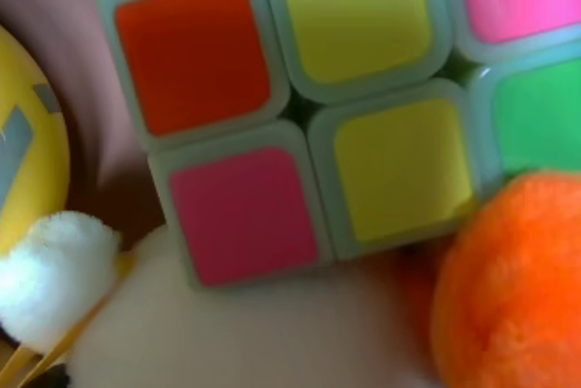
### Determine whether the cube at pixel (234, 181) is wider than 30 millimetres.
no

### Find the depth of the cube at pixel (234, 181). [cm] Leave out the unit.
6.5

